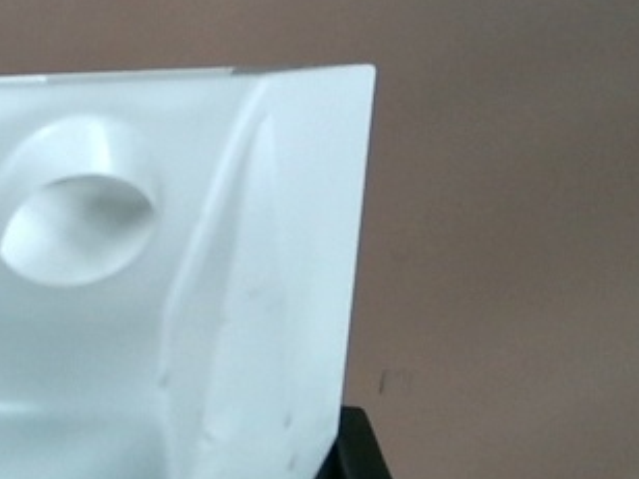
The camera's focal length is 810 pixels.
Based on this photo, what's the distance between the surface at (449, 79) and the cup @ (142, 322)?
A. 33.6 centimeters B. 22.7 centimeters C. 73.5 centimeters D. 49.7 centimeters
D
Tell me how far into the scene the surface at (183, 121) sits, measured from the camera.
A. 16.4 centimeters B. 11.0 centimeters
B
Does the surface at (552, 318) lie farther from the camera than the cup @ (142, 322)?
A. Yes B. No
A
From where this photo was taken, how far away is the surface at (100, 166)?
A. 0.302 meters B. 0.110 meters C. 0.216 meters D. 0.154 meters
B
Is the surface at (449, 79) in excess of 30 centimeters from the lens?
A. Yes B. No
A
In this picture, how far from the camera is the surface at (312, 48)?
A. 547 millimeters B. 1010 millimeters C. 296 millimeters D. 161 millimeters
A
